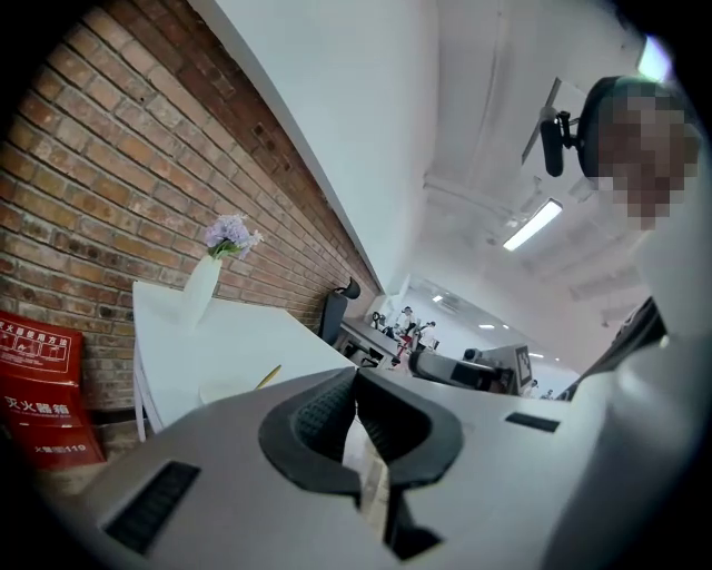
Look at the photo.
1. What is the depth value of pixel column 347, row 179, in metres? Tell me briefly.
Pixel column 347, row 179 has a depth from the camera of 0.760 meters.
2. What is the depth value of pixel column 475, row 325, in metres? Tell me briefly.
Pixel column 475, row 325 has a depth from the camera of 4.217 meters.
3. What is the depth value of pixel column 362, row 320, in metres? Tell me briefly.
Pixel column 362, row 320 has a depth from the camera of 3.283 meters.
4. What is the depth value of pixel column 375, row 143, in metres? Tell me briefly.
Pixel column 375, row 143 has a depth from the camera of 0.766 meters.
5. What is the depth value of pixel column 409, row 140, in metres? Tell me briefly.
Pixel column 409, row 140 has a depth from the camera of 1.072 meters.
6. What is the depth value of pixel column 363, row 219, in metres? Tell me briefly.
Pixel column 363, row 219 has a depth from the camera of 1.110 meters.
7. Using depth, how far is pixel column 276, row 206 from pixel column 362, row 320, in metres? Tell me briefly.
The straight-line distance between pixel column 276, row 206 and pixel column 362, row 320 is 2.853 meters.
